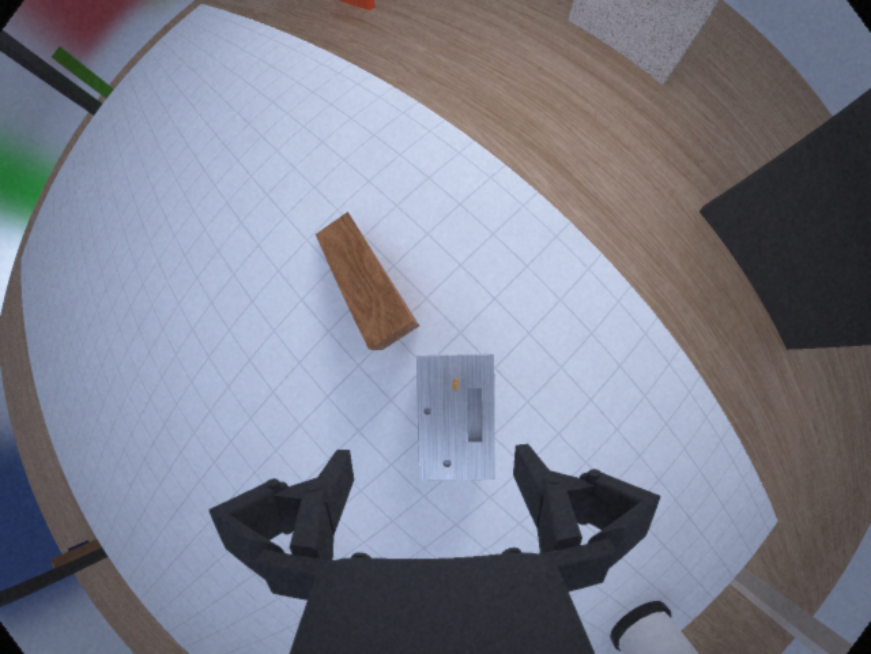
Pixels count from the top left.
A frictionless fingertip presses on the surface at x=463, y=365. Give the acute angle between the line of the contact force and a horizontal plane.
90 degrees
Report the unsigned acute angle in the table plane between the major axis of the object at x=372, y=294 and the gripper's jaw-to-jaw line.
59 degrees
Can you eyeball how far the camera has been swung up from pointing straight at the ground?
6 degrees
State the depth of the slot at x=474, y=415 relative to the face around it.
0.013 meters
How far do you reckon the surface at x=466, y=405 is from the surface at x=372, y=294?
0.121 meters
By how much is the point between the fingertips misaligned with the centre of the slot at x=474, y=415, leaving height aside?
0.023 meters
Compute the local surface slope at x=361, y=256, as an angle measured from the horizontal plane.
19 degrees
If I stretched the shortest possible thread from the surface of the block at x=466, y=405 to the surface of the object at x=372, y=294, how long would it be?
0.025 meters
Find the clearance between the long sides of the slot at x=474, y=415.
0.011 meters
